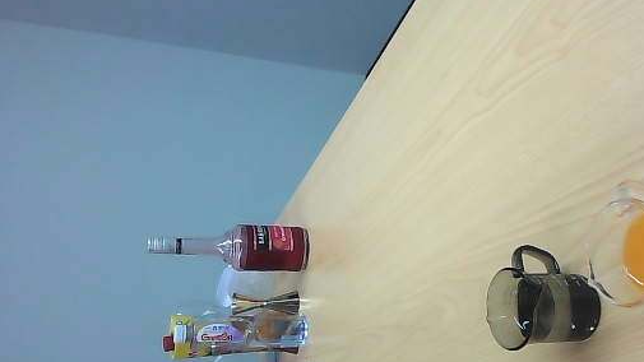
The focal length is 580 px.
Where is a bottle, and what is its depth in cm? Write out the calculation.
Position in the image: (249, 246)
Opposite edges: (148, 247), (307, 247)
Span in the image = 307 - 148 = 159 px
Physical span ≈ 28.9 cm
Distance = focal length * physical span / span in the image = 580 * 28.9 / 159 = 105.4 cm
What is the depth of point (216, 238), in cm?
110.3
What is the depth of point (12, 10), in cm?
227.4
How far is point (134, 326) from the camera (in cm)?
212.8
